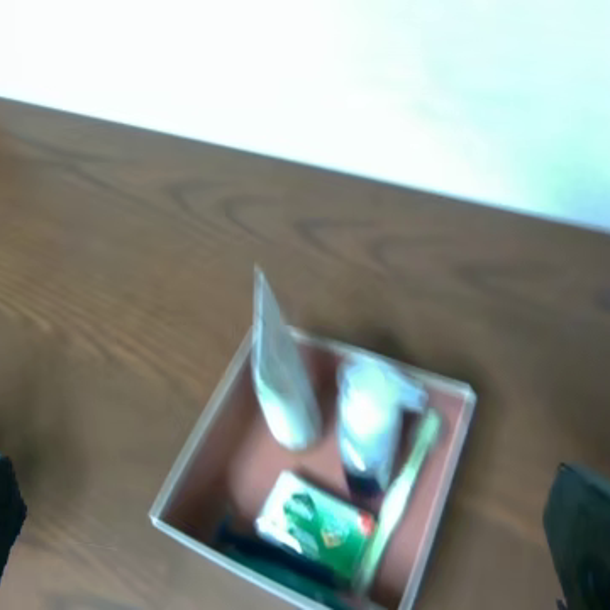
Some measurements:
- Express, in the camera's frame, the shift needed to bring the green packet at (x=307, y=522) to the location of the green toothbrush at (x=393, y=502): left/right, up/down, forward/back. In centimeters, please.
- Right by 7.3 cm, up by 1.3 cm, forward by 1.0 cm
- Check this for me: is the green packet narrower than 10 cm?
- Yes
